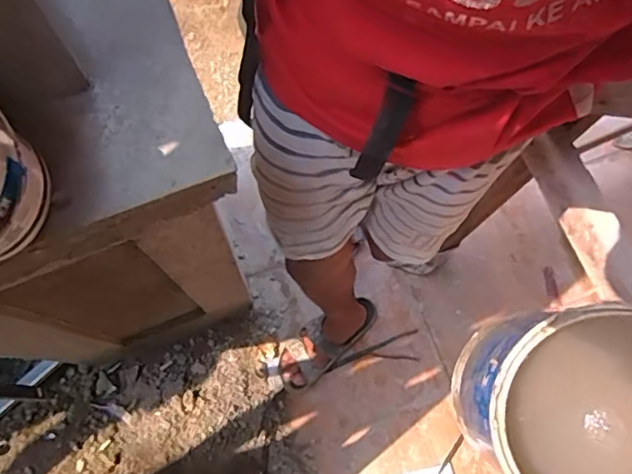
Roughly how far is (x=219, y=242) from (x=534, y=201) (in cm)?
86.9

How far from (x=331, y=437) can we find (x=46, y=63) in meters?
0.923

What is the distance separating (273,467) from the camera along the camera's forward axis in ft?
3.522

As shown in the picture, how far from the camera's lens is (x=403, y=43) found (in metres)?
0.366

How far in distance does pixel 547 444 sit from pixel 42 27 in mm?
492

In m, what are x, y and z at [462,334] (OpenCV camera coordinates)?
(0.323, 0.219, 1.185)

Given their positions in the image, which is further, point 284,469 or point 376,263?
point 376,263

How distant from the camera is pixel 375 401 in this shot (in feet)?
3.745

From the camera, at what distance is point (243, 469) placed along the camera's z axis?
1.061 meters

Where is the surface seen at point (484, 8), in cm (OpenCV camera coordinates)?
(8.9, -11.9, 29.5)

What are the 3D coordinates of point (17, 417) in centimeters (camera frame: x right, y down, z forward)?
(-56.1, 34.2, 100.7)

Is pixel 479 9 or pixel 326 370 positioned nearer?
pixel 479 9

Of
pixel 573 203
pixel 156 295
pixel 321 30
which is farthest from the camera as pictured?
pixel 156 295

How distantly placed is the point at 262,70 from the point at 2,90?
22.3cm

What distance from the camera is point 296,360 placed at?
1.125 metres

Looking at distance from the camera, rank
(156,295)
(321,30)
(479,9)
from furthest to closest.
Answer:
(156,295) > (321,30) > (479,9)

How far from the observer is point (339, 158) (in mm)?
595

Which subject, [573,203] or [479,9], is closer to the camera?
[479,9]

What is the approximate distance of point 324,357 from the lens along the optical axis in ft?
3.679

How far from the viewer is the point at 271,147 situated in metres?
0.610

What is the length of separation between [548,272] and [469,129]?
88.7cm

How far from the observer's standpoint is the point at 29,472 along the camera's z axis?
98.9 centimetres

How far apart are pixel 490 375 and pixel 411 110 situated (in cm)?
22.9
